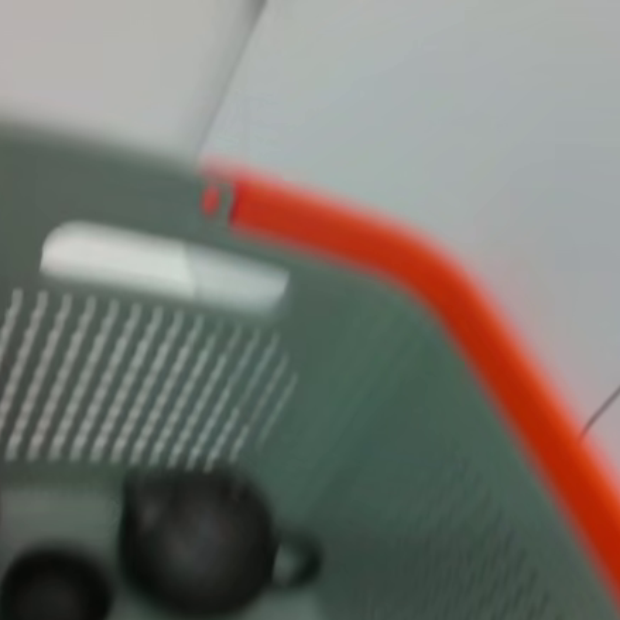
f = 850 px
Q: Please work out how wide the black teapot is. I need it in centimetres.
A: 7.0 cm
